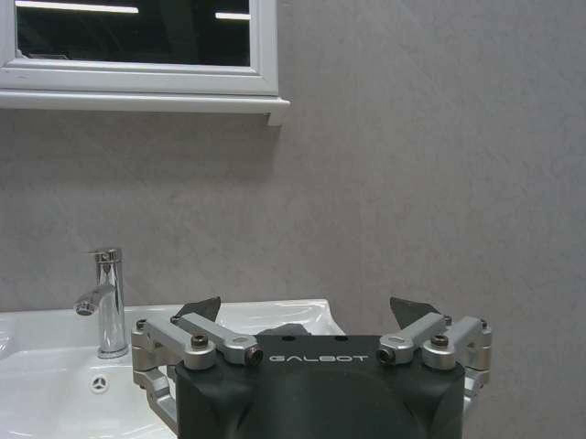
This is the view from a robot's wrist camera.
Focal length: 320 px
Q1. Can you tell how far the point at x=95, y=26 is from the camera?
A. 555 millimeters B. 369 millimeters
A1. A. 555 millimeters

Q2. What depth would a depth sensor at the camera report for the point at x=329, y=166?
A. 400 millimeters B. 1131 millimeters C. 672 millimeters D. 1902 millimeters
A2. C. 672 millimeters

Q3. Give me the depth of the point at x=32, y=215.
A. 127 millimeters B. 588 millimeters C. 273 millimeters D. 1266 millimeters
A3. B. 588 millimeters

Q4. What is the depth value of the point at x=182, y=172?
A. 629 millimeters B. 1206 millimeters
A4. A. 629 millimeters

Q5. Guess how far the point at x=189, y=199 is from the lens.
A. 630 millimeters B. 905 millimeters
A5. A. 630 millimeters

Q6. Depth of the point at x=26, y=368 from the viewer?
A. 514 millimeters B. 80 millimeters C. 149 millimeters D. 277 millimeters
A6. A. 514 millimeters

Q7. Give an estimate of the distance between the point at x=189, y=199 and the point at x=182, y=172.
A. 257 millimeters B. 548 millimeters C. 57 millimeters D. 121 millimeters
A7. C. 57 millimeters

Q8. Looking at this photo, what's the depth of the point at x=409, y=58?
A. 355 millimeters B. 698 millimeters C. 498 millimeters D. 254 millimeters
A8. B. 698 millimeters

